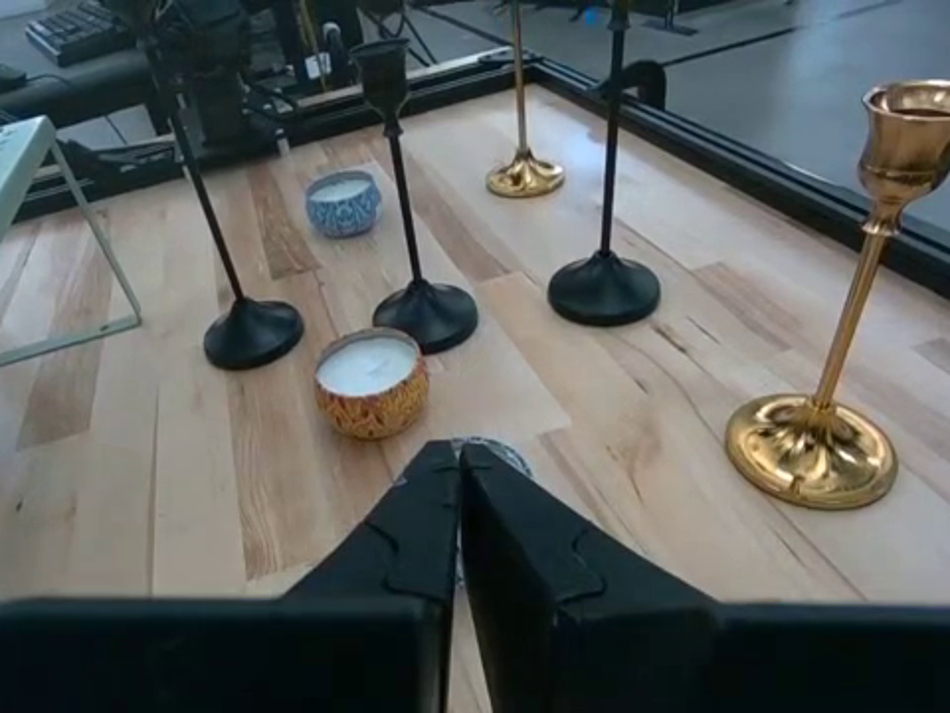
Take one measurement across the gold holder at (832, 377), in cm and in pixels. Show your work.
Actual size ≈ 16.1 cm
Edge pixels: (797, 503), (911, 82)
Apparent size = √((911 - 797)² + (503 - 82)²) = 436 px
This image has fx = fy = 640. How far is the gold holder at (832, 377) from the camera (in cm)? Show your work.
Distance = focal length · actual size / apparent size = 640 · 16.1 / 436 = 23.6 cm
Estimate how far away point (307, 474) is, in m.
0.33
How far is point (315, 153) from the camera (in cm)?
69.2
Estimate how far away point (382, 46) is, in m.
0.32
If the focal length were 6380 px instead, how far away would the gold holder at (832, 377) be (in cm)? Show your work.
Distance = focal length · actual size / apparent size = 6380 · 16.1 / 436 = 235.6 cm
